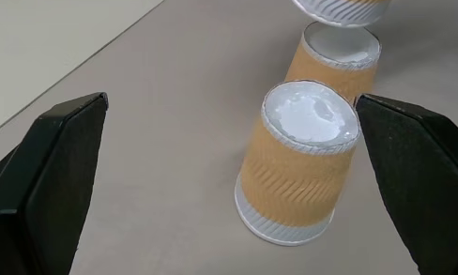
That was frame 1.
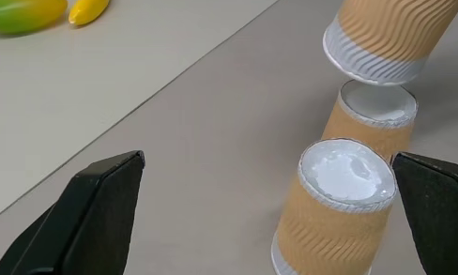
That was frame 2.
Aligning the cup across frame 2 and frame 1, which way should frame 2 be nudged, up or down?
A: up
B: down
A: up

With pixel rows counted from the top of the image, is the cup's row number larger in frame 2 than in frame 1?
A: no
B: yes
B: yes

